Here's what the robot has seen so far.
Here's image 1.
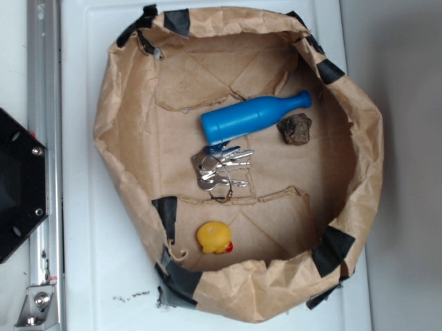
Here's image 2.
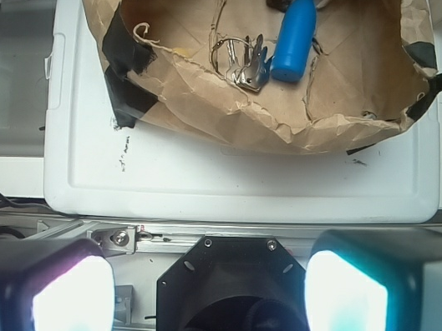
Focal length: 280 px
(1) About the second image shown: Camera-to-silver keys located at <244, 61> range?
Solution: ~28.2 cm
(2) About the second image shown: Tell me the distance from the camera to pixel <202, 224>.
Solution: ~27.5 cm
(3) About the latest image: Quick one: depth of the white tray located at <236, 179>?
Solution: ~27.9 cm
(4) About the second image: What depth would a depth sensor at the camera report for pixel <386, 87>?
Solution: ~26.1 cm
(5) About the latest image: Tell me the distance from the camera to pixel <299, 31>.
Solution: ~26.0 cm
